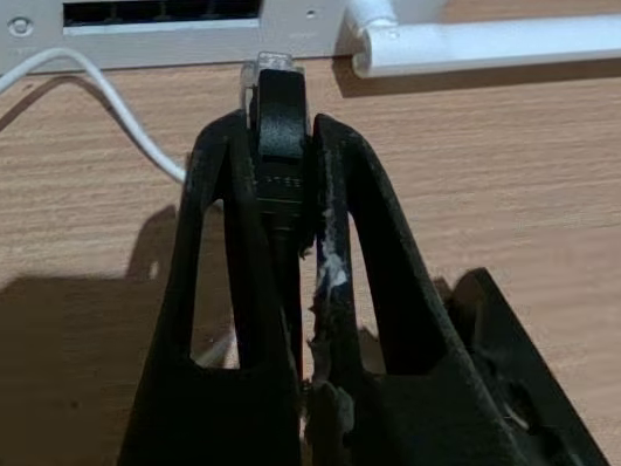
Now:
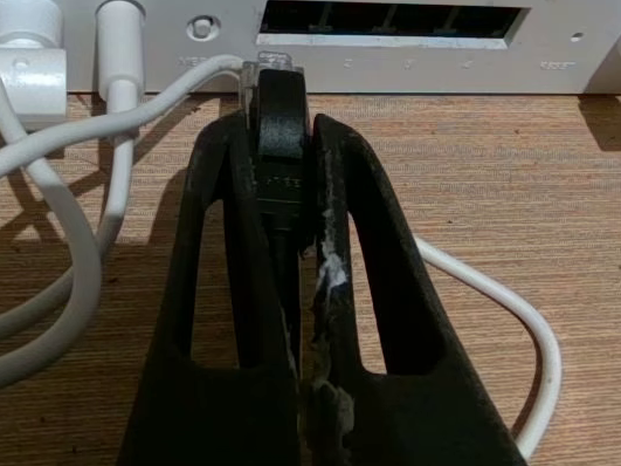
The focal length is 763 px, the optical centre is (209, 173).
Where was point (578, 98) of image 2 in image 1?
[331, 60]
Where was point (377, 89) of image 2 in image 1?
[166, 63]
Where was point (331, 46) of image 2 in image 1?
[121, 33]
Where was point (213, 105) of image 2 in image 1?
[41, 83]
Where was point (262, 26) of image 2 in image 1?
[66, 22]
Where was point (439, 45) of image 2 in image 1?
[205, 26]
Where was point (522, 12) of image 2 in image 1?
out of view
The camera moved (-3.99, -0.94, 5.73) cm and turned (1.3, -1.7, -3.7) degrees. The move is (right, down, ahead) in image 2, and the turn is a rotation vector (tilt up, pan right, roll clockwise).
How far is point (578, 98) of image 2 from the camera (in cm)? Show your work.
In image 1: (331, 60)
Lens distortion: small
Without the rotation = (331, 60) rotated by (-1.3, 1.7, 3.7) degrees = (360, 86)
Shift in x = 360 − 578 = -218 px
Pixels from centre = 360 − 209 = 151 px
Depth = (focal length × move right − pixels from centre × move ahead) ÷ shift = (763 × (-3.99) − 151 × 5.73) ÷ (-218) = (-3044.37 − 865.23) ÷ (-218) = -3909.6 ÷ (-218) = 17.9 cm
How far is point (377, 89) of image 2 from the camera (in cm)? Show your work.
In image 1: (166, 63)
Lens distortion: small
Without the rotation = (166, 63) rotated by (-1.3, 1.7, 3.7) degrees = (195, 79)
Shift in x = 195 − 377 = -182 px
Pixels from centre = 195 − 209 = -14 px
Depth = (focal length × move right − pixels from centre × move ahead) ÷ shift = (763 × (-3.99) − (-14) × 5.73) ÷ (-182) = (-3044.37 − (-80.22)) ÷ (-182) = -2964.15 ÷ (-182) = 16.3 cm
